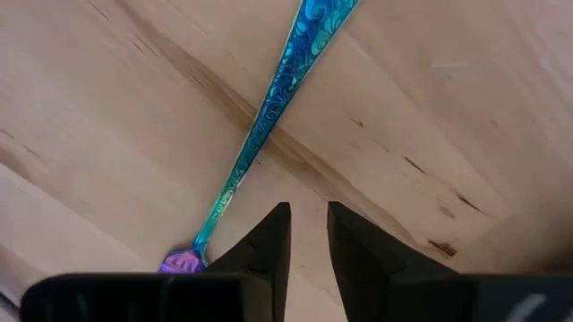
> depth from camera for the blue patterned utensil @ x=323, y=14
4.0 in
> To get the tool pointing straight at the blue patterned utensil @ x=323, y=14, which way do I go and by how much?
0.1 in to the right / 2.7 in up
